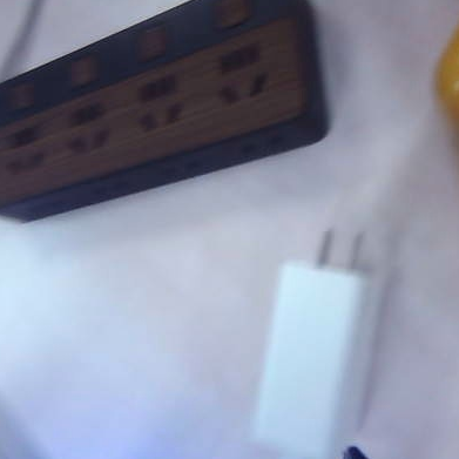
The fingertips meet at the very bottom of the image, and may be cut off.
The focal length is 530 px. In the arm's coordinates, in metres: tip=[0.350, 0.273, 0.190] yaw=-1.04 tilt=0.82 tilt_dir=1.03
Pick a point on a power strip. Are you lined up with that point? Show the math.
Power strip: pixel (209, 86)
Going straight down, the gripper lands at: (325, 394)
Gap right in the picture ≈ -0.051 m
Gap up in the picture ≈ 0.127 m
Picture right, in the arm's axes = (cos(yaw), sin(yaw)) = (cos(-1.04), sin(-1.04)) = (0.506, -0.862)
Picture up, in the arm's axes = (-sin(yaw), cos(yaw)) = (0.862, 0.506)
Move = gap right · picture right + gap up · picture up = -0.051 · (0.506, -0.862) + 0.127 · (0.862, 0.506) = (0.084, 0.108) m
Goal = tip + move = (0.350, 0.273) + (0.084, 0.108) = (0.434, 0.381) m
Length of the move = √(0.084² + 0.108²) = 0.137 m
Lined up (within 0.02 m)? 0.137 ≥ 0.02, so no
